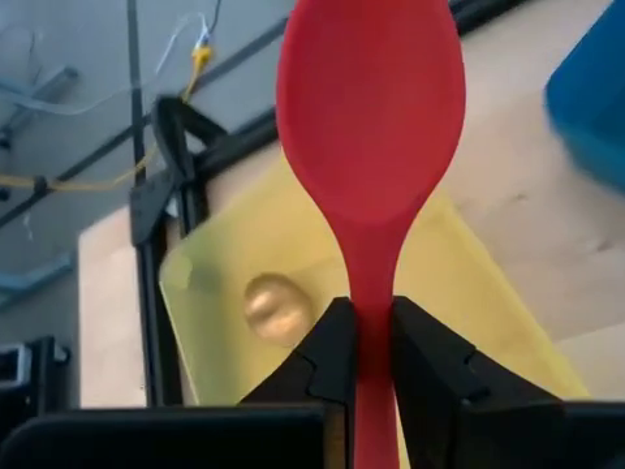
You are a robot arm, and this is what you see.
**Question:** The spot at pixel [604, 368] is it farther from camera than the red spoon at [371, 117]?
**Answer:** yep

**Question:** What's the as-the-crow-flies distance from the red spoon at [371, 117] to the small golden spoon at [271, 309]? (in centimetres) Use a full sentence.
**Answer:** As the crow flies, the red spoon at [371, 117] to the small golden spoon at [271, 309] is 22.7 centimeters.

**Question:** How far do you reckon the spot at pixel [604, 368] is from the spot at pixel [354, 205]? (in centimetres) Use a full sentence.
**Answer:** The distance separating the spot at pixel [604, 368] and the spot at pixel [354, 205] is roughly 19.9 centimeters.

